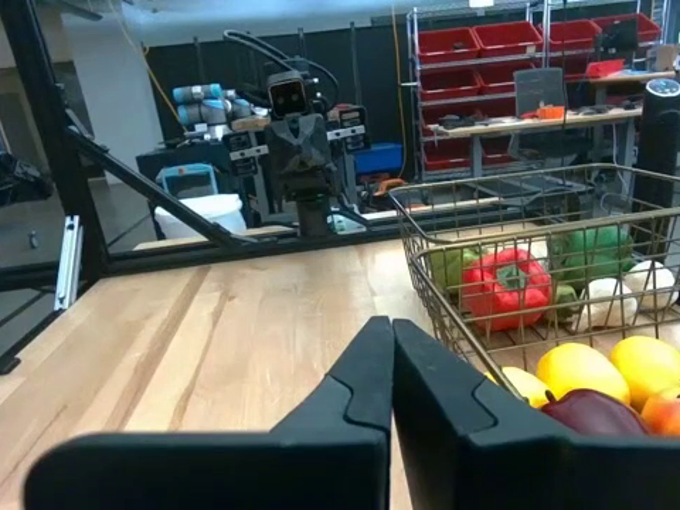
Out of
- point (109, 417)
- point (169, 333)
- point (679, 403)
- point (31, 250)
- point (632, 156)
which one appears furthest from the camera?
point (31, 250)

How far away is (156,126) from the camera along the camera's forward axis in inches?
194.98

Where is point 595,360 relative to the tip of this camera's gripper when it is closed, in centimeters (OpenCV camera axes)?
(16.2, 5.3, 19.9)

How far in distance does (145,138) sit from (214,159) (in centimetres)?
274.6

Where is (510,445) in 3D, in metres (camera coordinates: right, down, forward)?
(0.018, 0.020, 0.048)

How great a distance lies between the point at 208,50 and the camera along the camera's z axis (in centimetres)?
468.8

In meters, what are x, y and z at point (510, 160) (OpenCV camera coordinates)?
(1.392, -0.768, 3.695)

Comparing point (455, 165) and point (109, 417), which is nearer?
point (109, 417)

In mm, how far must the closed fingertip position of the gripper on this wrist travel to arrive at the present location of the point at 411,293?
461

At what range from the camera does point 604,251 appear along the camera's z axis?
445 mm

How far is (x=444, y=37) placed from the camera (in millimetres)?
4230

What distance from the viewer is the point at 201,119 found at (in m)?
2.760

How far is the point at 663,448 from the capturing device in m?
0.035

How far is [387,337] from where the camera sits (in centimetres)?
9.2

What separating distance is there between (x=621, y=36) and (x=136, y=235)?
184.33 inches

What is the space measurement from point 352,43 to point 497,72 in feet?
4.638

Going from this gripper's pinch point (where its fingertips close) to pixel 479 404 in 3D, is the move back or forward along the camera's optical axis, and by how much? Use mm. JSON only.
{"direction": "back", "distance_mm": 43}

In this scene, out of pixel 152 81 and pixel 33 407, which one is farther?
pixel 152 81

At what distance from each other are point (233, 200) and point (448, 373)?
2543 millimetres

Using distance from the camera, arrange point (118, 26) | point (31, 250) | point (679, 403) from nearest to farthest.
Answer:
point (679, 403) → point (31, 250) → point (118, 26)

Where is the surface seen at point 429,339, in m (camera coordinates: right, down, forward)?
(0.018, 0.017, 0.093)

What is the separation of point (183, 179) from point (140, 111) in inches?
108.61

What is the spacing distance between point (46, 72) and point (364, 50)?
4.210m

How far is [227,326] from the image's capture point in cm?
53.8

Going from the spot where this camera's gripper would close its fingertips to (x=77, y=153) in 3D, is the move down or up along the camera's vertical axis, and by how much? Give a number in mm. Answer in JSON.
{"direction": "up", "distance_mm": 170}

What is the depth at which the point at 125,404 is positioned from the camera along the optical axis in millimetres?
412

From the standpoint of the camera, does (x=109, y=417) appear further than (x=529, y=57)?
No
